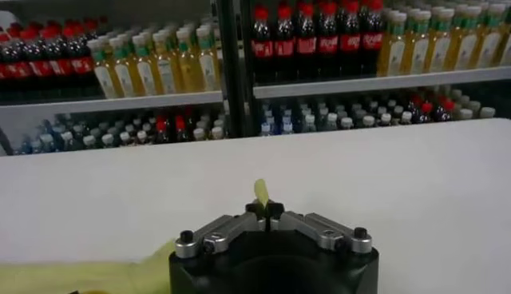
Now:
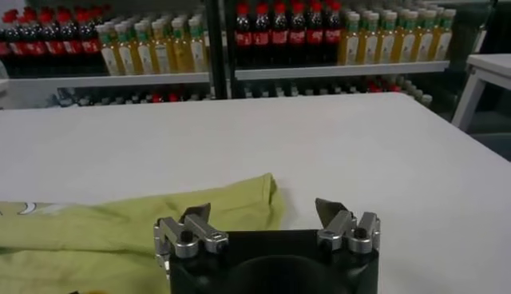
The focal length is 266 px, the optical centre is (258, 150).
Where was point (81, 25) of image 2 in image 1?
[69, 41]
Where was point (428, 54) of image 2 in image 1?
[492, 59]
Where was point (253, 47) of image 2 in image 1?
[275, 59]
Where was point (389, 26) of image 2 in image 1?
[443, 26]
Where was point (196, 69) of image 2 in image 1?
[206, 86]
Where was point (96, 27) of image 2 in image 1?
[88, 43]
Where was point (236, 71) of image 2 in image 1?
[255, 88]
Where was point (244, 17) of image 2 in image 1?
[264, 24]
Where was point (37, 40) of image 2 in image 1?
[20, 60]
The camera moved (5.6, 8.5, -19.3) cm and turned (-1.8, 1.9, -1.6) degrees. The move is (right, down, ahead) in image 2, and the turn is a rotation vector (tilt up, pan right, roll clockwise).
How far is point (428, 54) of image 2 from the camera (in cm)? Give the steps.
In image 1: (492, 59)
Lens distortion: small
Without the rotation = (492, 59) rotated by (1.8, -1.9, 1.6) degrees = (482, 59)
Disparity in x = 482 − 428 = 54 px
Pixels from centre = 482 − 258 = 224 px
Depth = (focal length × move right − pixels from centre × move ahead) ÷ disparity = (266 × 5.6 − 224 × (-19.3)) ÷ 54 = (1489.6 − (-4323.2)) ÷ 54 = 5812.8 ÷ 54 = 107.6 cm
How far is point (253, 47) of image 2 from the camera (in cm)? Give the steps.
In image 1: (275, 59)
Lens distortion: small
Without the rotation = (275, 59) rotated by (1.8, -1.9, 1.6) degrees = (269, 50)
Disparity in x = 269 − 253 = 16 px
Pixels from centre = 269 − 258 = 11 px
Depth = (focal length × move right − pixels from centre × move ahead) ÷ disparity = (266 × 5.6 − 11 × (-19.3)) ÷ 16 = (1489.6 − (-212.3)) ÷ 16 = 1701.9 ÷ 16 = 106.4 cm
